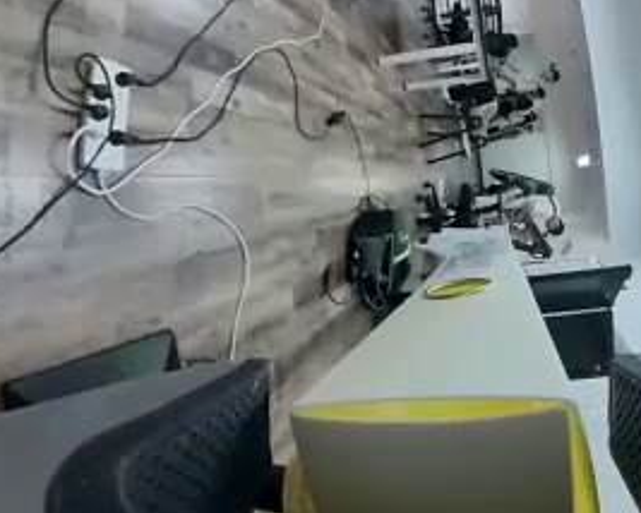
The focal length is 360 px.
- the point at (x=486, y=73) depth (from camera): 221 cm
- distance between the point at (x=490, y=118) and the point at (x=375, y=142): 170 cm
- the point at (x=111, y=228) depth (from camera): 77 cm
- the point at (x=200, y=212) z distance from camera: 99 cm
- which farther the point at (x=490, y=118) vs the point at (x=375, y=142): the point at (x=490, y=118)
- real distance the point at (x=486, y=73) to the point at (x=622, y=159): 274 cm
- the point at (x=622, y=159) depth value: 329 cm
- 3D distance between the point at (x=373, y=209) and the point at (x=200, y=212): 124 cm
